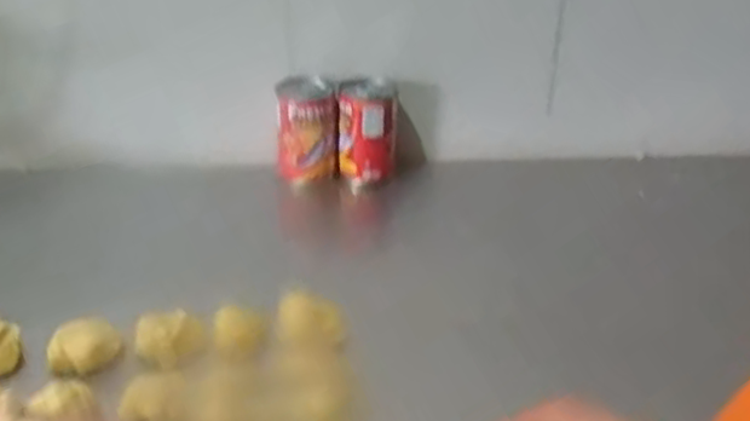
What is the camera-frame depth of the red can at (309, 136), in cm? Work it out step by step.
Edges: (303, 75), (307, 182)
True size parallel to the image plane ≈ 9.5 cm
Size in pixels = √((307 - 303)² + (182 - 75)²) = 107 px
Focal length ≈ 780 px
Depth = focal length · true size / size in pixels = 780 · 9.5 / 107 = 69.3 cm
